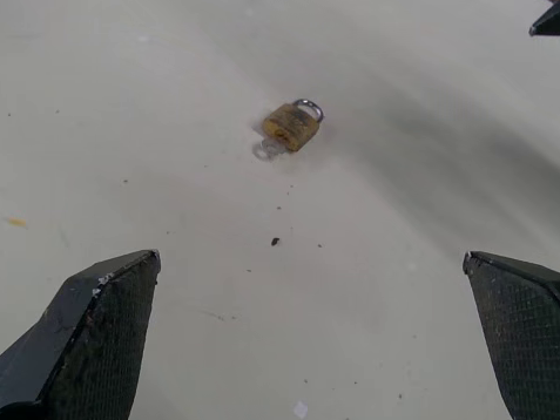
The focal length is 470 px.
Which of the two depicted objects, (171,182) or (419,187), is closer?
(171,182)

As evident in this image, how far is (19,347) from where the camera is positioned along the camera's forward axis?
2.44 inches

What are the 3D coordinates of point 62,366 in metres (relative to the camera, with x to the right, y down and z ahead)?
(-0.029, 0.021, 0.059)

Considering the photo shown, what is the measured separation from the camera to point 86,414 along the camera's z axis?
64 millimetres

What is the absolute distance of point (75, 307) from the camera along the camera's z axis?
6.8 centimetres

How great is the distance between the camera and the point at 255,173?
0.218m

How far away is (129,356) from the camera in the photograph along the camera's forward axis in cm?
8.1

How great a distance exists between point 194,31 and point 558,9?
203 mm

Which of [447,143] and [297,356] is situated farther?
[447,143]

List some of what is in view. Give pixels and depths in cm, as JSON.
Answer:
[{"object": "padlock", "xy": [292, 126], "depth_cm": 23.9}]

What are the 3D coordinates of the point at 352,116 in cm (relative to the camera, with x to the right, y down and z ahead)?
(4.2, -5.4, 27.4)

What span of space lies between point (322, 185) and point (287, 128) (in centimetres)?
3.5

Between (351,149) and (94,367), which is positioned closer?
(94,367)

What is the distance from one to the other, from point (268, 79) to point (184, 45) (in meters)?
0.049

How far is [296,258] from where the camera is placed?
0.639ft

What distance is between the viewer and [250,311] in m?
0.169

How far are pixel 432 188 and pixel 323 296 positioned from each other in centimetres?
11.1

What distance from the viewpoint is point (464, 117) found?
32.6 cm
